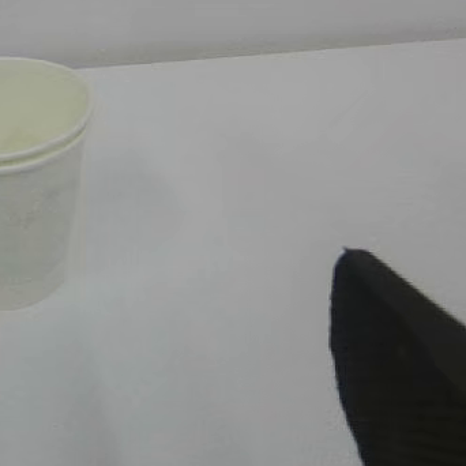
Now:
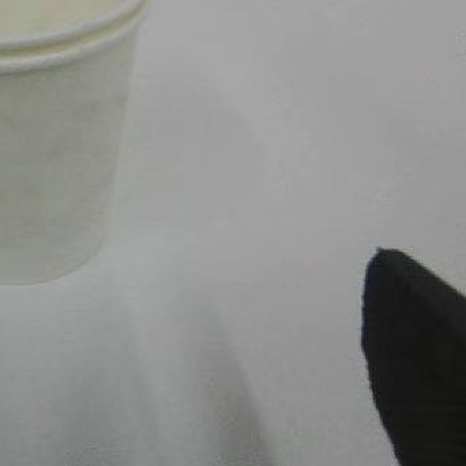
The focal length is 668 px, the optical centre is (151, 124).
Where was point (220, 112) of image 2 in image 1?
[153, 180]
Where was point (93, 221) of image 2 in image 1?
[56, 265]
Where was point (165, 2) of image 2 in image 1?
[116, 88]
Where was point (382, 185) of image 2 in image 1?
[267, 235]
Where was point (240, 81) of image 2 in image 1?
[171, 155]
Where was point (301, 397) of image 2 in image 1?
[194, 381]
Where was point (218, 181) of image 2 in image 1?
[149, 234]
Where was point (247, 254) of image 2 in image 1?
[165, 287]
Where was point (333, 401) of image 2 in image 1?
[214, 383]
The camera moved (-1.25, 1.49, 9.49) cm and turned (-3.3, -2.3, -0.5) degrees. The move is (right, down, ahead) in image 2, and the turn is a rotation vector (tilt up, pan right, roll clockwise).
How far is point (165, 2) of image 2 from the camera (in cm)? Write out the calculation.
Same point in image 1: (116, 88)
Lens distortion: small
Without the rotation = (116, 88) rotated by (3.3, 2.3, 0.5) degrees = (143, 49)
Shift in y = 49 - 2 = 47 px
Pixels from centre = 49 - 124 = -75 px
Depth = (focal length * move down - pixels from centre * move ahead) / shift = (668 * 1.49 - (-75) * 9.49) / 47 = (995.32 - (-711.75)) / 47 = 1707.07 / 47 = 36.3 cm
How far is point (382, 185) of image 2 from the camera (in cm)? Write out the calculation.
Same point in image 1: (267, 235)
Lens distortion: small
Without the rotation = (267, 235) rotated by (3.3, 2.3, 0.5) degrees = (293, 198)
Shift in x = 293 - 382 = -89 px
Pixels from centre = 293 - 151 = 142 px
Depth = (focal length * move right - pixels from centre * move ahead) / shift = (668 * (-1.25) - 142 * 9.49) / (-89) = (-835 - 1347.58) / (-89) = -2182.58 / (-89) = 24.5 cm
